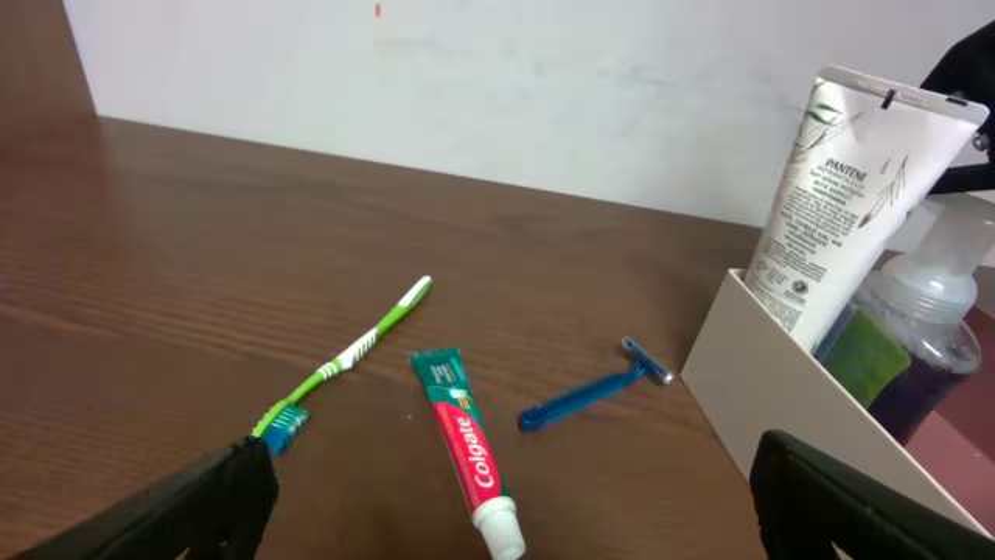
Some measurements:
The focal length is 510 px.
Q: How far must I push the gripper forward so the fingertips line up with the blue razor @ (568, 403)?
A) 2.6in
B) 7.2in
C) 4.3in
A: B
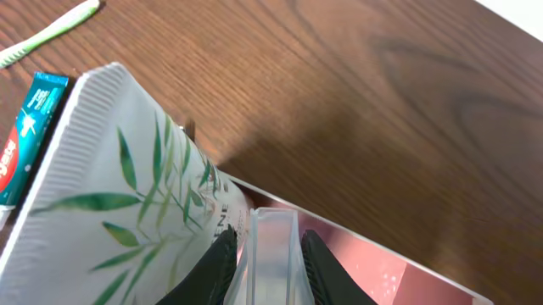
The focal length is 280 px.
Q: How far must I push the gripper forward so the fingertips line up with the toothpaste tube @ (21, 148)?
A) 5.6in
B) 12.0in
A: A
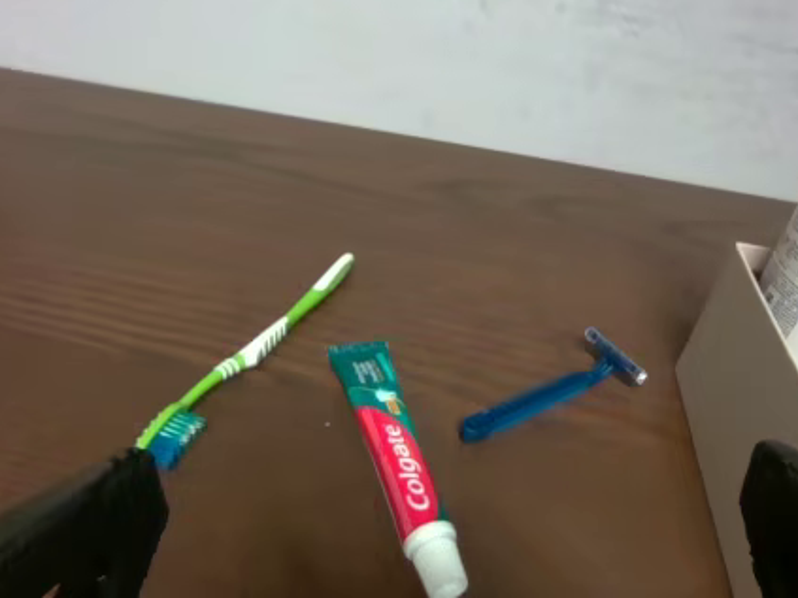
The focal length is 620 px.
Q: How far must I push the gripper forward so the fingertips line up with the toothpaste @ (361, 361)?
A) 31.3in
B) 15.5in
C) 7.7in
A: C
